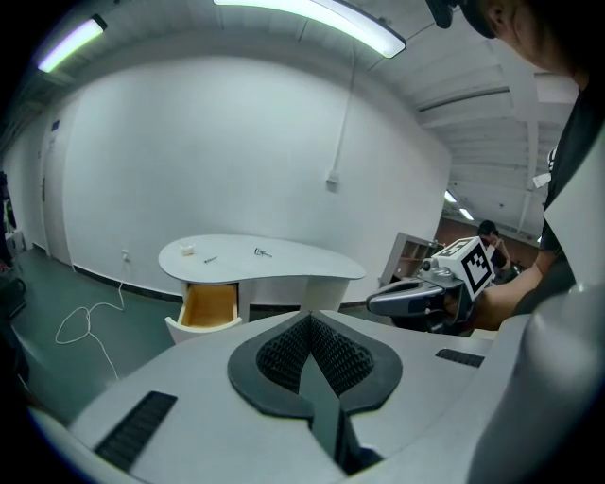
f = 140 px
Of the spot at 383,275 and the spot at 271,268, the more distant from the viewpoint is the spot at 383,275.
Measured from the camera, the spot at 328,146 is 105.0 centimetres away.
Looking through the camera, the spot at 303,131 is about 96.4 centimetres away.
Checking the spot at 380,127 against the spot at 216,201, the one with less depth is the spot at 216,201.
